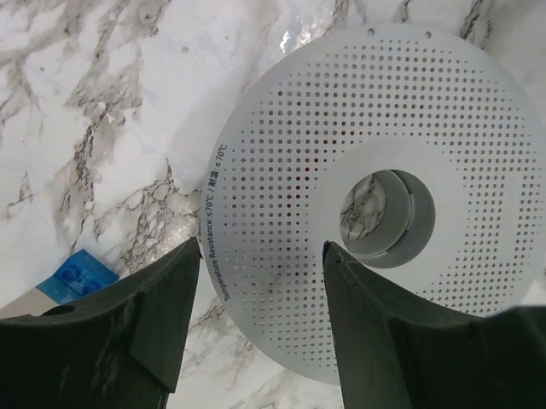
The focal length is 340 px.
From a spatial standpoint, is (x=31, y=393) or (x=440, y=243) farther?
(x=440, y=243)

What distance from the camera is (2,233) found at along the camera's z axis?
0.720 feet

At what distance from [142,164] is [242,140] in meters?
0.095

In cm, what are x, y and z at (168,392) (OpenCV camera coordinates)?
(-3.5, 6.0, 10.7)

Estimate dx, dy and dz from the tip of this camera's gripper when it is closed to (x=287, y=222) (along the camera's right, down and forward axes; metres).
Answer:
(0.012, -0.011, 0.024)

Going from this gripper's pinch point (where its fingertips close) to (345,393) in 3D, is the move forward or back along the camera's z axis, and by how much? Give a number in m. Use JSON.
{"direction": "back", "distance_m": 0.042}

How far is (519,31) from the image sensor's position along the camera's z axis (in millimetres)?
240

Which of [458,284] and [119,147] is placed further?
[119,147]

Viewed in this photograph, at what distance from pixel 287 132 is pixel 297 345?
0.378 feet

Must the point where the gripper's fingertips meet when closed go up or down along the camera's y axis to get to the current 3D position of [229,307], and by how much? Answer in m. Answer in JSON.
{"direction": "down", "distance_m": 0.033}

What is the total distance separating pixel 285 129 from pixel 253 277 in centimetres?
7.8

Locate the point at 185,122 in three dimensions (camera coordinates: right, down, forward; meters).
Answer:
(-0.060, -0.058, 0.222)

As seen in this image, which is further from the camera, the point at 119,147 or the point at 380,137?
the point at 119,147

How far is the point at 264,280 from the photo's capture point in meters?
0.176

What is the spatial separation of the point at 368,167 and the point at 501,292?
0.367ft

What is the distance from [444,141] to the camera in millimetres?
177

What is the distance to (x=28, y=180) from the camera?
216mm

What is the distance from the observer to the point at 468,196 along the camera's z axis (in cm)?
18.3

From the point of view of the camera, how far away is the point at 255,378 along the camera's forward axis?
0.257m

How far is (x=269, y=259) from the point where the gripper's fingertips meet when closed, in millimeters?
27

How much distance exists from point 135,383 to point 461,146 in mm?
182

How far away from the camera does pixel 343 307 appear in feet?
0.354

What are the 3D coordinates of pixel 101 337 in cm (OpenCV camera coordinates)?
(-3.4, 2.6, 6.6)

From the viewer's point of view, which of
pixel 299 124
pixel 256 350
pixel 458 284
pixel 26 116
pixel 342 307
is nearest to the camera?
pixel 342 307

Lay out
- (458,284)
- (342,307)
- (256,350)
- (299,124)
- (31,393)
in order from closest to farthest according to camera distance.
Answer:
(31,393) → (342,307) → (299,124) → (458,284) → (256,350)

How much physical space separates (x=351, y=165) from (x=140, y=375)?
0.132 m

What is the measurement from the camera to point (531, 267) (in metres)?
0.194
